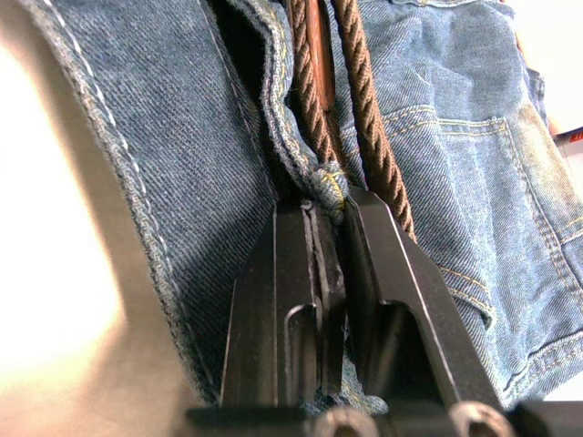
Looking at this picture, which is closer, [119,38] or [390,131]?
[119,38]

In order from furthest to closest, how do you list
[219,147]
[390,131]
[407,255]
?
[390,131]
[219,147]
[407,255]

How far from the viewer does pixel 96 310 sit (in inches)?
3.01

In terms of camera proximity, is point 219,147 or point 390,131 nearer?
point 219,147

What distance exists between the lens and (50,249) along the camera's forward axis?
0.245ft

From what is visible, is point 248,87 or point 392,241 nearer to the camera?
point 392,241

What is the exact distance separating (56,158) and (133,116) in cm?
2.0

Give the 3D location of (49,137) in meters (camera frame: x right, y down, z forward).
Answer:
(-0.055, -0.018, 0.081)

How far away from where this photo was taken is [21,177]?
0.247 feet

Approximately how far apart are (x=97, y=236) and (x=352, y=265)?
0.06 m

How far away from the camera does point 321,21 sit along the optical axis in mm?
106

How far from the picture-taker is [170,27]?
0.299ft

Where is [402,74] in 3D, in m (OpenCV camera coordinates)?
(0.044, -0.056, 0.142)

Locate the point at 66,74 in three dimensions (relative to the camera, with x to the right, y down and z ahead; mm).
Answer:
(-47, -29, 74)

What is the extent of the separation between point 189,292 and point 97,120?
0.04 meters

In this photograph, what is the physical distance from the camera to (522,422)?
55 mm

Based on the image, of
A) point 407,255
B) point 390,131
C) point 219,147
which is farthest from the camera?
point 390,131

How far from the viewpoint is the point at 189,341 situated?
0.08 meters

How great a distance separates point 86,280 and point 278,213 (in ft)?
0.14

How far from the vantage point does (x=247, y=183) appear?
0.10 meters

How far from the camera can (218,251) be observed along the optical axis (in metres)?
0.08

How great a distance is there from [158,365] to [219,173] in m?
0.05

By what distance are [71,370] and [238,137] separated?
6.5 centimetres
